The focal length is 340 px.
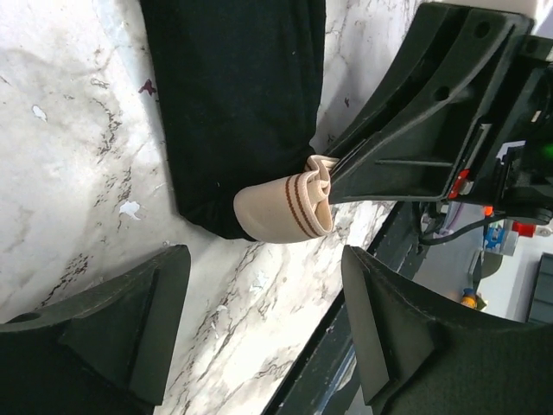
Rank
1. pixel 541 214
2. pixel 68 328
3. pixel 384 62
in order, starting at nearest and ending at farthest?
pixel 68 328 → pixel 384 62 → pixel 541 214

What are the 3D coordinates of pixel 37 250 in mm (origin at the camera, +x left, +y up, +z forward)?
(79, -13, 110)

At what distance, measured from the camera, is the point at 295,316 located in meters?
0.240

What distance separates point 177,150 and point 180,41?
4.1 centimetres

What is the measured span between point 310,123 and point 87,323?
151 millimetres

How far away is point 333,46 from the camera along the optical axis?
21.6 centimetres

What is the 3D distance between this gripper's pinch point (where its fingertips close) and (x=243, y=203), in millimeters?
24

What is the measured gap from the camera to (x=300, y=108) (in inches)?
6.89

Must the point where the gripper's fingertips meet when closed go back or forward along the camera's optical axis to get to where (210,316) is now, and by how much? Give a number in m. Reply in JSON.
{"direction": "forward", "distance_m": 0.027}

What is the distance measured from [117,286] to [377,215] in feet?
0.867

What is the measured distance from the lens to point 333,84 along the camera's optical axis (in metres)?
0.224

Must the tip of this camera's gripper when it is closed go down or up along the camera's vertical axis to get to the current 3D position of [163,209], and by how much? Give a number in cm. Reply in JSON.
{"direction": "up", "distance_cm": 2.0}

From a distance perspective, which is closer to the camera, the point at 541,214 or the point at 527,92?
the point at 527,92

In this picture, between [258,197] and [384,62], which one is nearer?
[258,197]

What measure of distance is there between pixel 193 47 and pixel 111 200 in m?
0.065

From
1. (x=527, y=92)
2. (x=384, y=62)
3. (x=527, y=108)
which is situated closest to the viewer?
(x=527, y=92)

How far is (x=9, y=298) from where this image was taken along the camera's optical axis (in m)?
0.106

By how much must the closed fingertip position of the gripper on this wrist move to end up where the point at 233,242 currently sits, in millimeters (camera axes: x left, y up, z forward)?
(17, 3, 30)

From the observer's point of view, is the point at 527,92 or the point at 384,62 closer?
the point at 527,92

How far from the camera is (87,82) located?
112 mm

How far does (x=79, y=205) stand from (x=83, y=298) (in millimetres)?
43

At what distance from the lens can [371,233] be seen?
1.044 ft

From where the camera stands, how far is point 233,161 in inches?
6.11

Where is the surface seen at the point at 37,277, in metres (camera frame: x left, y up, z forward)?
(0.080, -0.022, 0.111)

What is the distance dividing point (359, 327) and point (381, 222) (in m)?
0.229

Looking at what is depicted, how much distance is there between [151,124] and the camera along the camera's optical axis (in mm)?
132

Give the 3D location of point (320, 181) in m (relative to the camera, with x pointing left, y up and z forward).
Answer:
(-0.018, 0.013, 0.147)
